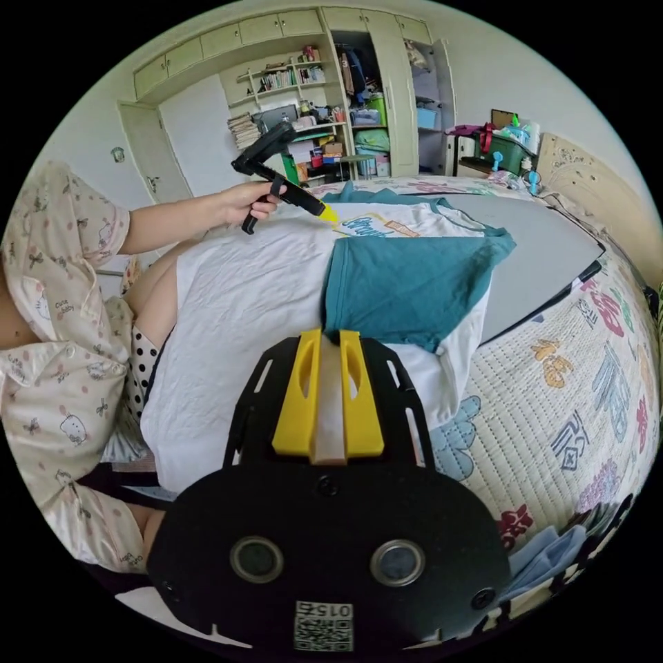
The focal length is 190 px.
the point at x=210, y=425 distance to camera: 212 mm.
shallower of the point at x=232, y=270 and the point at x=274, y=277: The point at x=274, y=277.
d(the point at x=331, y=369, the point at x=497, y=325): 243 mm.
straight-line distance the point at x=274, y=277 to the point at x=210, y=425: 288 mm.
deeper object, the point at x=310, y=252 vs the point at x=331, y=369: The point at x=310, y=252.
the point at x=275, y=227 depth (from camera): 543 mm.
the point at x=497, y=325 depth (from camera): 218 mm.
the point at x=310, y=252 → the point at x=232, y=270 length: 201 mm.
